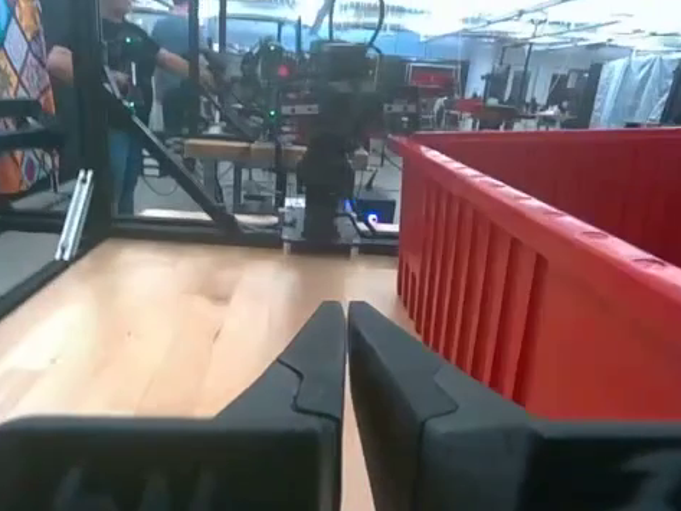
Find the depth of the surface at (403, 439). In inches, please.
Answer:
Roughly 2.7in
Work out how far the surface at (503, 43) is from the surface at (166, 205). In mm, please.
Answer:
Roughly 4902mm
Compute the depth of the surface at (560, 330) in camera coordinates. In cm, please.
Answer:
Roughly 23.1cm
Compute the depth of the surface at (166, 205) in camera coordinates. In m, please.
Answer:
Roughly 0.884m
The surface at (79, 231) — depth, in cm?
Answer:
Roughly 66.6cm
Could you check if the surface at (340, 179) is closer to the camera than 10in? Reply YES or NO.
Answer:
NO
